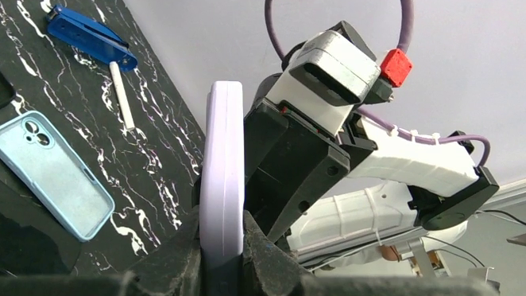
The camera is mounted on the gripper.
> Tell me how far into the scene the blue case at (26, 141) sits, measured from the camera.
14.7 inches
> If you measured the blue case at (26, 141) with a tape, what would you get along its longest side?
6.1 inches
